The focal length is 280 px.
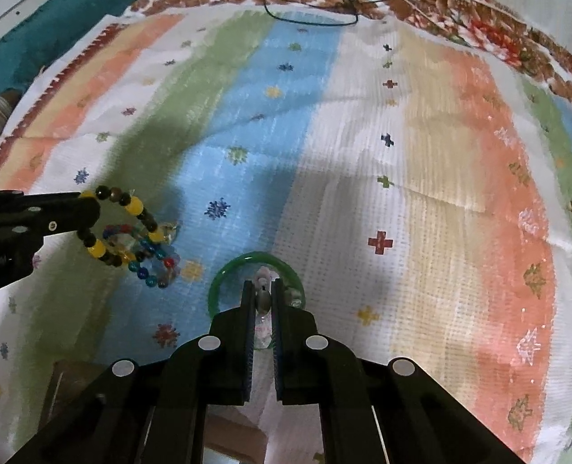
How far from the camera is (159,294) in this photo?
20.5cm

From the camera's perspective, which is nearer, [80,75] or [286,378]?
[286,378]

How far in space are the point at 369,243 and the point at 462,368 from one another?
135 mm

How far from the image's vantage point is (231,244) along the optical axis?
22.3 centimetres

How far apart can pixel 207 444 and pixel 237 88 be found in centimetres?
35.5

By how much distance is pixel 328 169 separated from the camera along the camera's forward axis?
9.78 inches

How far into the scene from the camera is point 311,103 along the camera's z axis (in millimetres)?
292

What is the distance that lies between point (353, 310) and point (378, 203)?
0.095 meters

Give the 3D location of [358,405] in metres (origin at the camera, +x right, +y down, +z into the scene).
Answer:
(0.018, 0.041, 0.055)

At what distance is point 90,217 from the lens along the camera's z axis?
0.130 metres

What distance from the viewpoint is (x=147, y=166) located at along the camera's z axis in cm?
26.1

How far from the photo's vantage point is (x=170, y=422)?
0.155ft

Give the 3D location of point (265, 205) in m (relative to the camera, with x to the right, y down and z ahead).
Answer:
(-0.017, -0.022, 0.236)

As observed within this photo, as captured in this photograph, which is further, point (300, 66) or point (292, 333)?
point (300, 66)

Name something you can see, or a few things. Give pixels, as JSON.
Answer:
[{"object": "teal cloth", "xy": [43, 34]}, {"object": "green bangle", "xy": [223, 279]}, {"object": "pale bead bracelet", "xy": [264, 301]}]

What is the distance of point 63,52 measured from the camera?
0.402 metres

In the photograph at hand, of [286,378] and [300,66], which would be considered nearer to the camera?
[286,378]

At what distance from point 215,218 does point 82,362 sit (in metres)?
0.179
